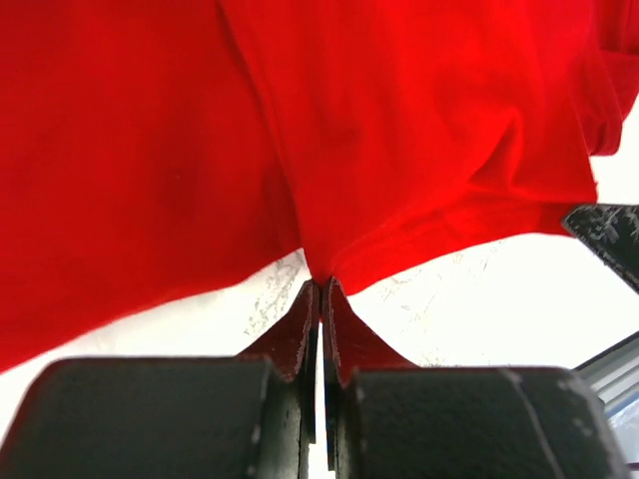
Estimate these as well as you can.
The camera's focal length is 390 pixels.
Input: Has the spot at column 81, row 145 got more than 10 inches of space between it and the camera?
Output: No.
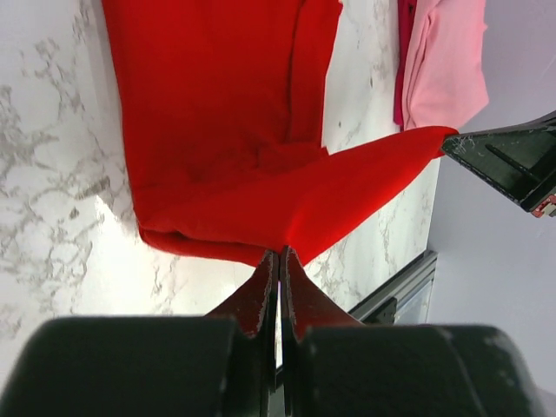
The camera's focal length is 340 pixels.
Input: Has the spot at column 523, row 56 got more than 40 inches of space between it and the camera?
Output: No.
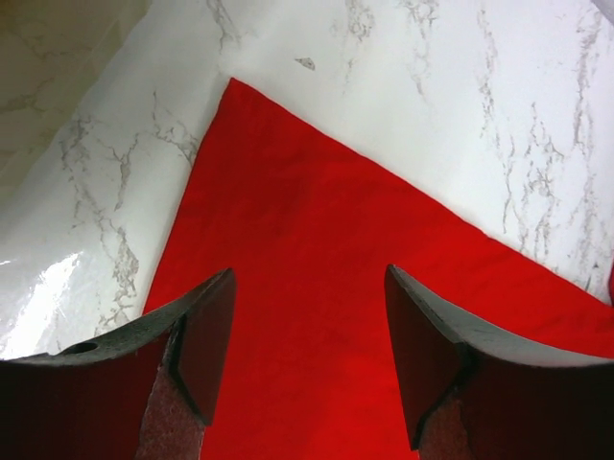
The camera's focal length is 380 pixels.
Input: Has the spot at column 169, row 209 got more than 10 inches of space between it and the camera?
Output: No.
